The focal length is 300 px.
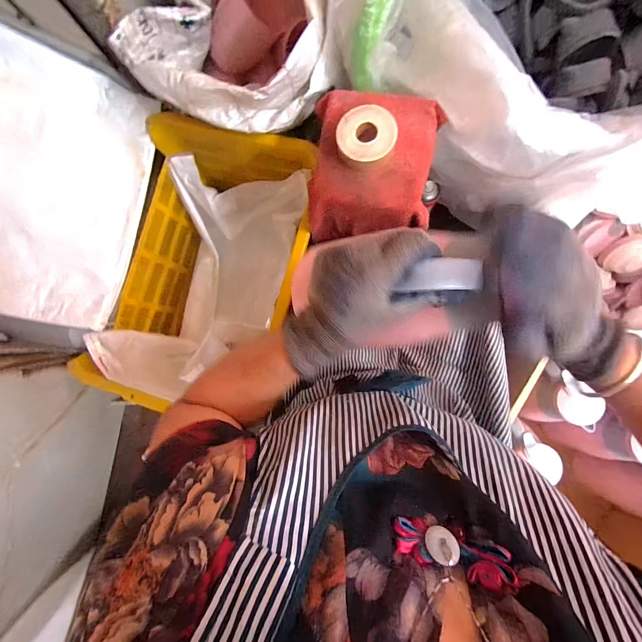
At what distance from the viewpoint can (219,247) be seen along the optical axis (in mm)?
872

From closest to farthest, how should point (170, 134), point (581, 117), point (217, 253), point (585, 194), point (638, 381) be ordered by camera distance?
point (638, 381) < point (581, 117) < point (585, 194) < point (170, 134) < point (217, 253)

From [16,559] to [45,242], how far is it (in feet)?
2.374

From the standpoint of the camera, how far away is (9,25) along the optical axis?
22.84 inches

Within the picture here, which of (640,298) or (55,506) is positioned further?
(55,506)

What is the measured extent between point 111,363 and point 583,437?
3.682 feet

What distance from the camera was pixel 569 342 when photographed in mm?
243

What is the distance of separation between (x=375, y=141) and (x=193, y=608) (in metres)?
0.580

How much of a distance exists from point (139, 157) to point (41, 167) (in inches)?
8.87

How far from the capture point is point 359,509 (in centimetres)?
20.7

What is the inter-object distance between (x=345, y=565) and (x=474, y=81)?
26.33 inches

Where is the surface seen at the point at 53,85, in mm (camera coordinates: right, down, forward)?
(-599, -528, 677)

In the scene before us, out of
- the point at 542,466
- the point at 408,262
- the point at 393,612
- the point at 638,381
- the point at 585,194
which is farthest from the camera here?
the point at 542,466

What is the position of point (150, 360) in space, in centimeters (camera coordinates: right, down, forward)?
(-43.5, 10.1, 76.9)

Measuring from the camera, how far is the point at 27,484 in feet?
2.281

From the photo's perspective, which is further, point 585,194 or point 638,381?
point 585,194

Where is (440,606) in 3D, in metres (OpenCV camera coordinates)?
(0.066, 0.157, 0.166)

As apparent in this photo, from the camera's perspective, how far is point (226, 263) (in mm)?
895

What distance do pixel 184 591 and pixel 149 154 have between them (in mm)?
851

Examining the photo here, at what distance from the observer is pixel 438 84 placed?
1.772ft

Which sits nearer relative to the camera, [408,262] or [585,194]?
[408,262]

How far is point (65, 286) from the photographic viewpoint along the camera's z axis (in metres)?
0.672

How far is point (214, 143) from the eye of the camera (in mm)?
750
